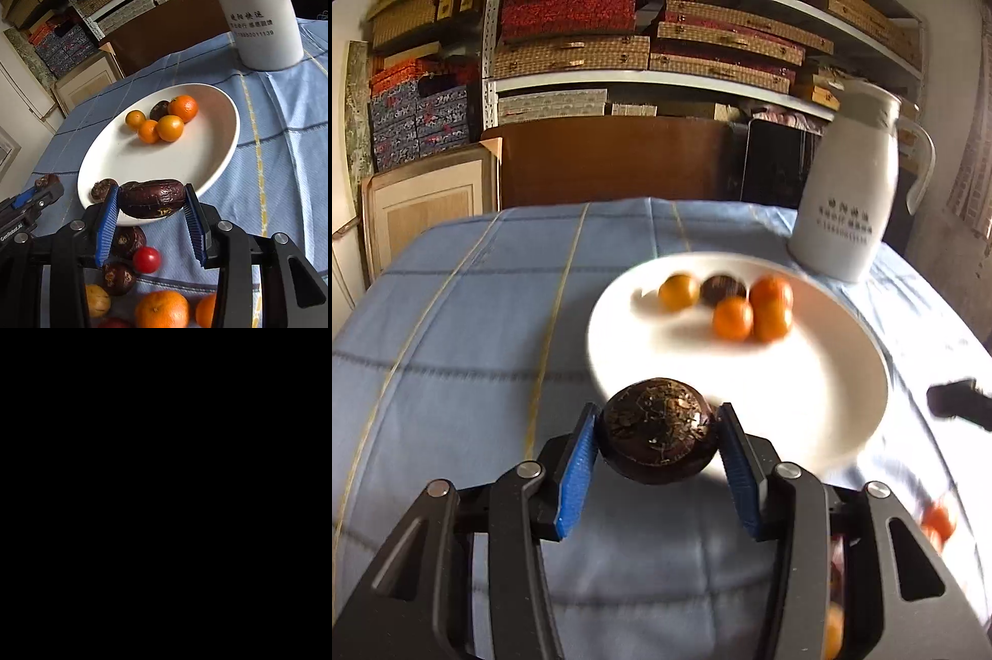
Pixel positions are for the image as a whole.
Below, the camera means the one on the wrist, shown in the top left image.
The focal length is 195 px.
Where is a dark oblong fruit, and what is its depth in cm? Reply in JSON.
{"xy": [152, 197], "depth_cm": 10.5}
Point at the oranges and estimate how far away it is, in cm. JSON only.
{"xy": [170, 127], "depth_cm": 26.7}
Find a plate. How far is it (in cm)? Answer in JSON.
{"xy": [213, 151], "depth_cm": 23.0}
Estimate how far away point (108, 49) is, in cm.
111.3
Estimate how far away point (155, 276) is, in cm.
16.3
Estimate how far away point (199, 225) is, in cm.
7.8
